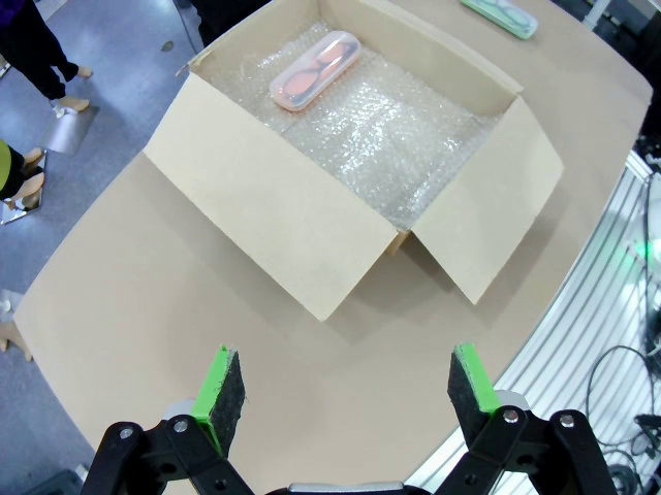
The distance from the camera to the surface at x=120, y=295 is 18.4in.
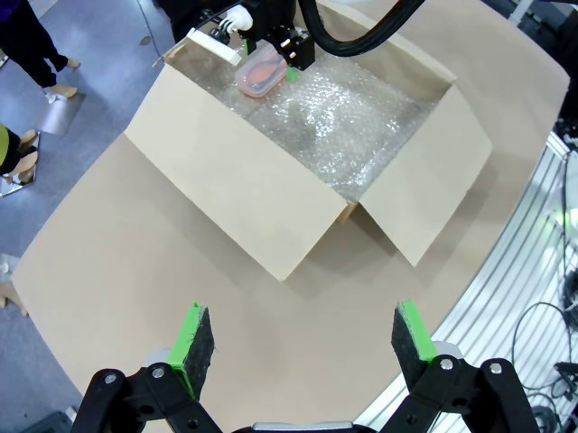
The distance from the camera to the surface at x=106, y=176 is 19.7in.
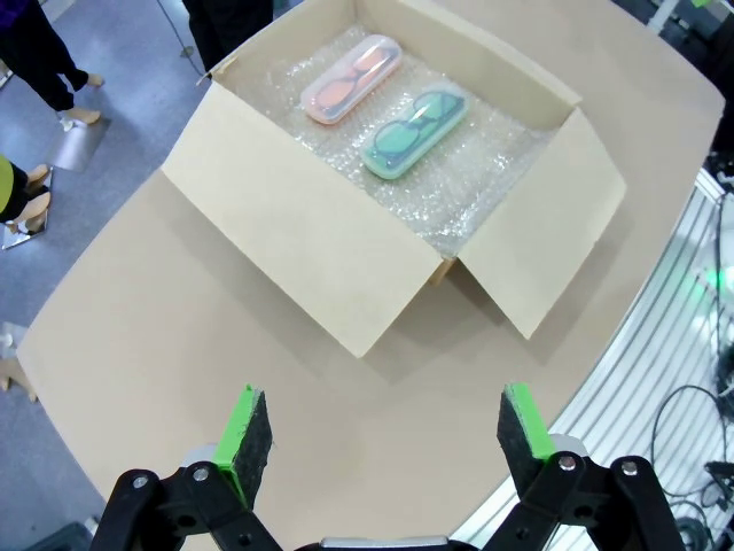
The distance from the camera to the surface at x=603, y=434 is 21.7in.
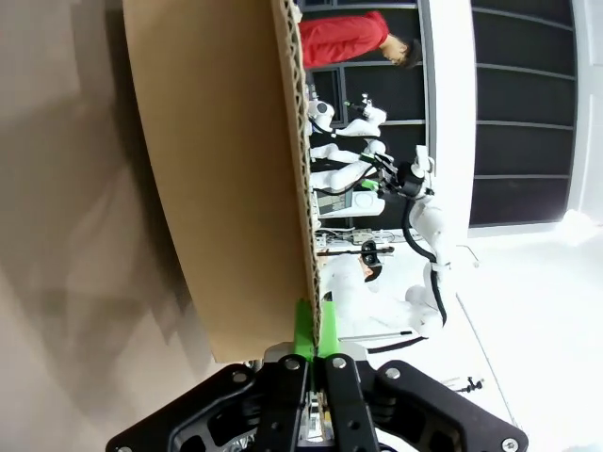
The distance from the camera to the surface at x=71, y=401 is 6.1in.
